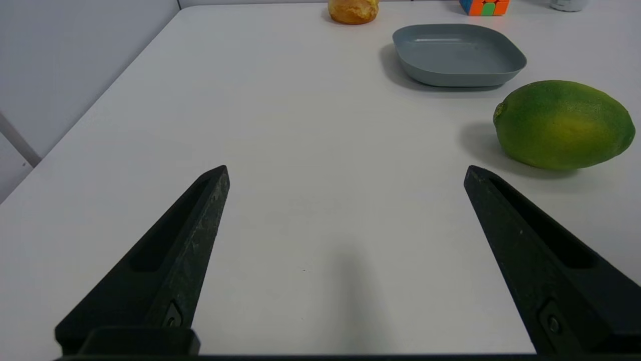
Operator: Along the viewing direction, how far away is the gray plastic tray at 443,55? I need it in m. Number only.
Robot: 0.39
